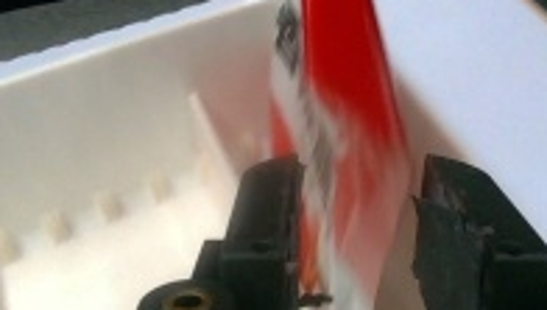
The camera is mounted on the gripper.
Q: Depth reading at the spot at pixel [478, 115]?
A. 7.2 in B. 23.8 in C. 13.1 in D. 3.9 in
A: C
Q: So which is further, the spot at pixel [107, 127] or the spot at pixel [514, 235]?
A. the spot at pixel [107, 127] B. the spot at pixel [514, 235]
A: A
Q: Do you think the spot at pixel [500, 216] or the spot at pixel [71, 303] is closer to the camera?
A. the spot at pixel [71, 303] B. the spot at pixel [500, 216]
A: B
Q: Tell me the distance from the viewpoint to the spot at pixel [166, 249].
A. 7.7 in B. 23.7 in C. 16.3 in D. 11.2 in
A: D
